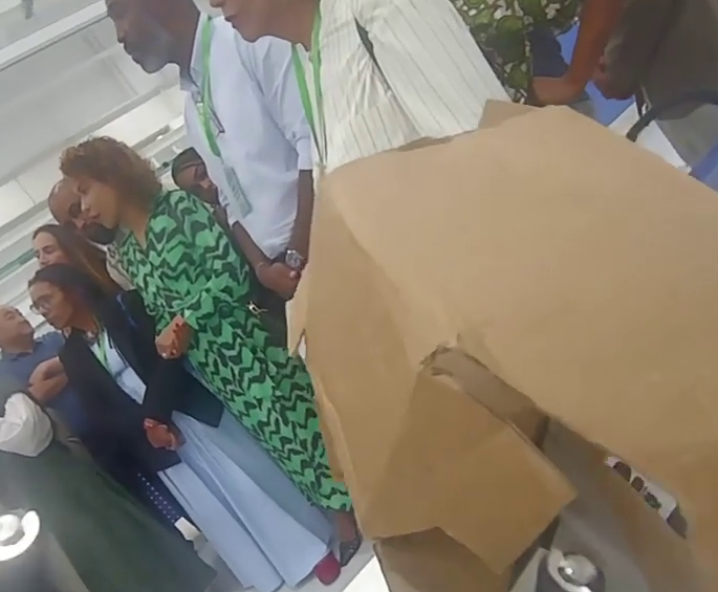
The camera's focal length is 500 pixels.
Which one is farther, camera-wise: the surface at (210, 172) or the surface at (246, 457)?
The surface at (246, 457)
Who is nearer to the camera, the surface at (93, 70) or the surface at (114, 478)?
The surface at (114, 478)
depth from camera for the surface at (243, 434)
1.89 m
